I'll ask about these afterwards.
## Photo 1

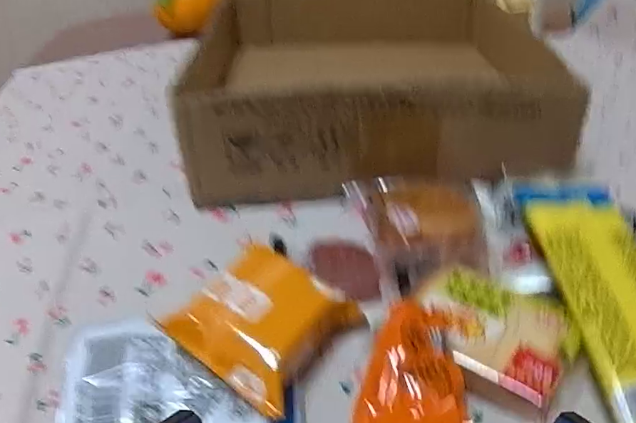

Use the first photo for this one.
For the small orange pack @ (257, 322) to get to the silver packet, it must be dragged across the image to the left.
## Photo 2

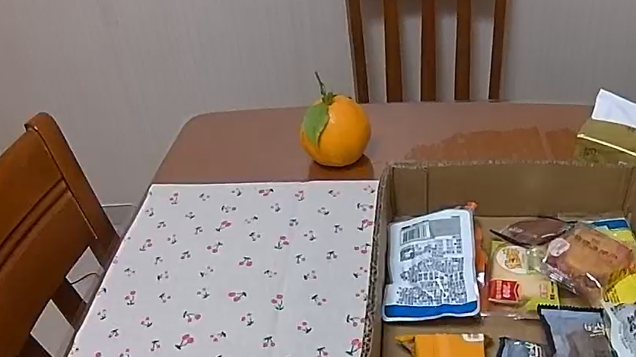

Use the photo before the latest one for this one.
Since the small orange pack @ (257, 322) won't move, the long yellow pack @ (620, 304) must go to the left in the image to meet it.
